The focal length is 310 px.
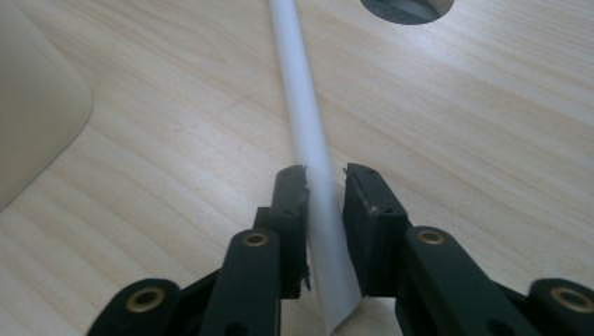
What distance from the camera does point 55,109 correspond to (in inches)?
4.60

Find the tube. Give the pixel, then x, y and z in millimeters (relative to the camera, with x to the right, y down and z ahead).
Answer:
[301,105], at (2, -26, 127)

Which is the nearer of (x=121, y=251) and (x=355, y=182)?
(x=355, y=182)

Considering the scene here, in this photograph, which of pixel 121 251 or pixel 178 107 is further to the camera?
pixel 178 107

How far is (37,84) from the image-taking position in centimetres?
10.8

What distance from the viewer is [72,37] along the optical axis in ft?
0.51

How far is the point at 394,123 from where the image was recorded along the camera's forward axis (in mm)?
128

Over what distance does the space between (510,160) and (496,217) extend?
2.6 cm

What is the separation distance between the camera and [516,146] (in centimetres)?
12.2

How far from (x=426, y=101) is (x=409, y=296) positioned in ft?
0.30

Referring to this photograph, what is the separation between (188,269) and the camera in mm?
108

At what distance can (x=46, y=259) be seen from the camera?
0.11m

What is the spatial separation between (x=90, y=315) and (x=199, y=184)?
57mm

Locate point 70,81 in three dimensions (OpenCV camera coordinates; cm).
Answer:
(-9.2, -3.5, 12.3)

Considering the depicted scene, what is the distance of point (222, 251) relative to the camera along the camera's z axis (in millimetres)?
110

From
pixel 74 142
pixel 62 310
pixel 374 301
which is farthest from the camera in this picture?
pixel 74 142

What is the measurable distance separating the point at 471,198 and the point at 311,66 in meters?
0.09

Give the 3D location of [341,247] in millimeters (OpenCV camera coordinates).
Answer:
(13, 23, 87)
